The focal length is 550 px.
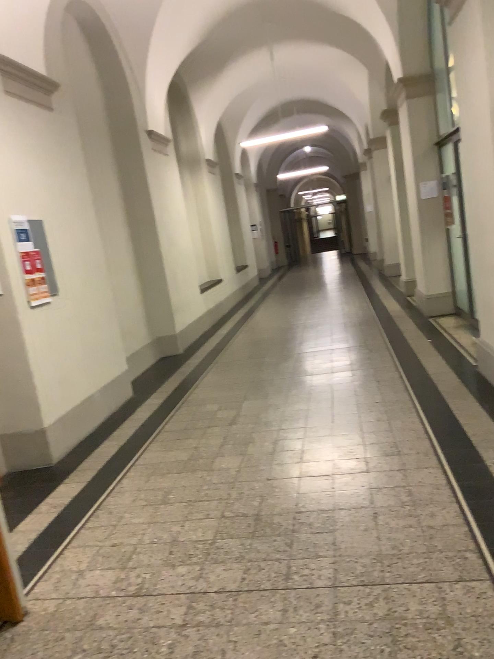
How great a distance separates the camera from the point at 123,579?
8.24ft

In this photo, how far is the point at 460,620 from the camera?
1.95m

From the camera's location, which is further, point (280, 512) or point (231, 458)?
point (231, 458)

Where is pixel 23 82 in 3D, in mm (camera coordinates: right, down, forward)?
(-1722, -1854, 4223)

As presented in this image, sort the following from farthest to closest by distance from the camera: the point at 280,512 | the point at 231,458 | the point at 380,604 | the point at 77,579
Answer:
the point at 231,458, the point at 280,512, the point at 77,579, the point at 380,604

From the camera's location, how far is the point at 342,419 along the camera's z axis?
13.4ft

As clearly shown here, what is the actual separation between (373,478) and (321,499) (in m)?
0.35

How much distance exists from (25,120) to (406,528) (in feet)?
12.7

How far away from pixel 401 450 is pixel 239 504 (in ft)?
3.55

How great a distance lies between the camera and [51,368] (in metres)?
4.23

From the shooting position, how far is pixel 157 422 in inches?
185

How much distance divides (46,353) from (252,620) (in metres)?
2.74

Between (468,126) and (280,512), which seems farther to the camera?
(468,126)

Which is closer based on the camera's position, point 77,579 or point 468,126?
point 77,579

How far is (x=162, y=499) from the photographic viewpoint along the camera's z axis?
325cm

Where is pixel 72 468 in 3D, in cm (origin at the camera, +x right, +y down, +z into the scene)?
(-126, 106, 397)

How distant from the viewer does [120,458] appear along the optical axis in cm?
401

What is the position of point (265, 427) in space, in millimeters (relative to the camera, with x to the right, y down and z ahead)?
(146, 801, 4164)

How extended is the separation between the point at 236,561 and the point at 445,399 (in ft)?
6.73

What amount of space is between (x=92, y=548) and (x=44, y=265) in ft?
7.45

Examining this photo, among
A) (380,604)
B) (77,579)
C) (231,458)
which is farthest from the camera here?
(231,458)

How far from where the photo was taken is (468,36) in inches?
152

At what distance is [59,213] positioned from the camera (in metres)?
4.57
